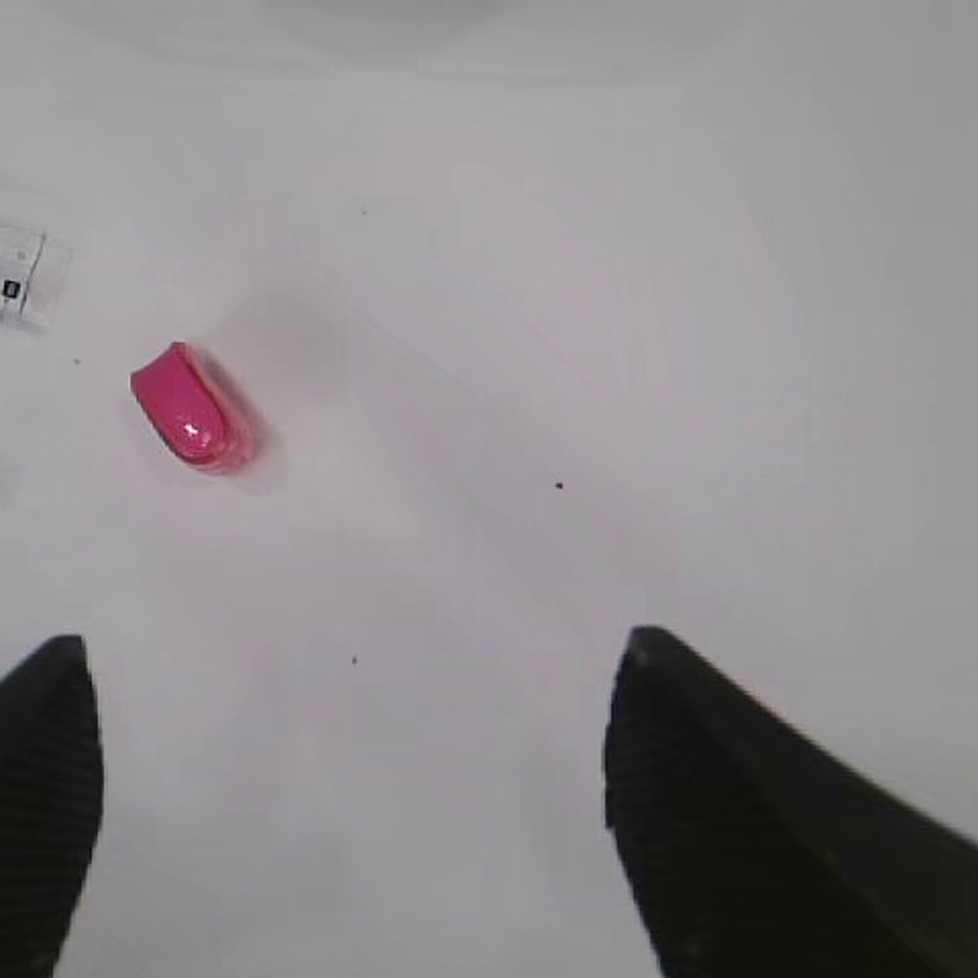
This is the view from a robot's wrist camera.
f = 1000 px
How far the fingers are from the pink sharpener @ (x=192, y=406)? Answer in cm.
16.1
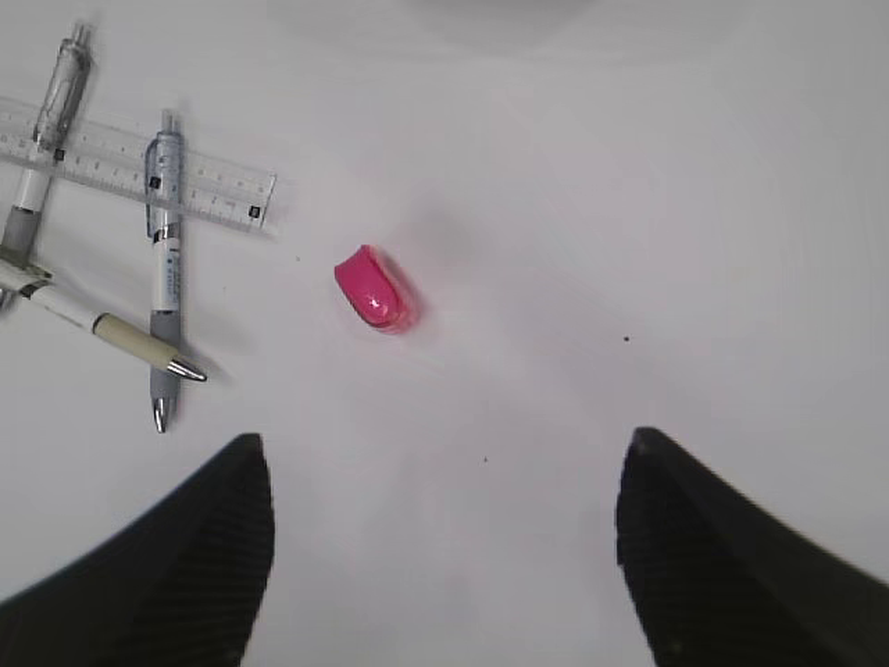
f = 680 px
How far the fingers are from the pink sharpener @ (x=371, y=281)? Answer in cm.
16.2
